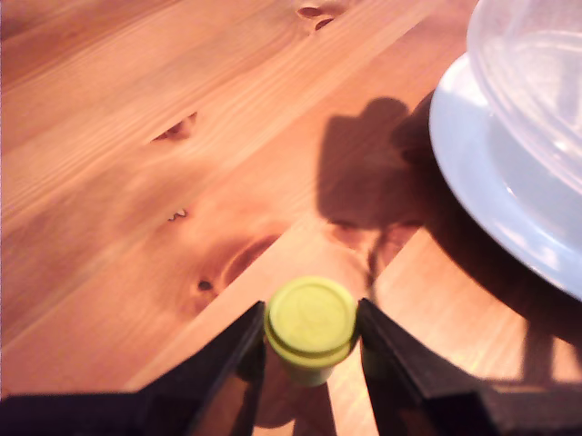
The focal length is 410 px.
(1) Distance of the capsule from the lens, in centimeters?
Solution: 12.2 cm
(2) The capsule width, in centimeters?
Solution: 2.8 cm
